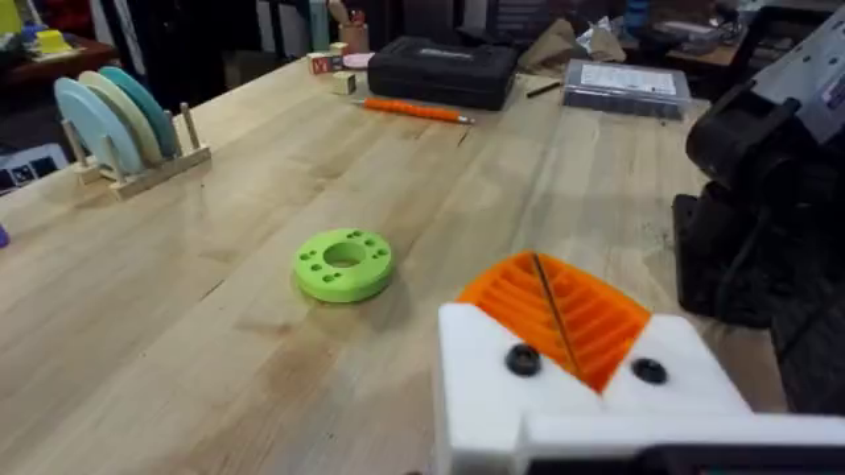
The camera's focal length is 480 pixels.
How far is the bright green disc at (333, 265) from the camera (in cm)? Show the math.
True size ≈ 8.5 cm
Edge pixels: (293, 265), (391, 265)
Size in the image = 391 − 293 = 98 px
Distance = focal length × true size / size in the image = 480 × 8.5 / 98 = 41.6 cm
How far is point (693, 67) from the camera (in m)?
1.32
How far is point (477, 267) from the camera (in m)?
0.46
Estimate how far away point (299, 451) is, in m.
0.30
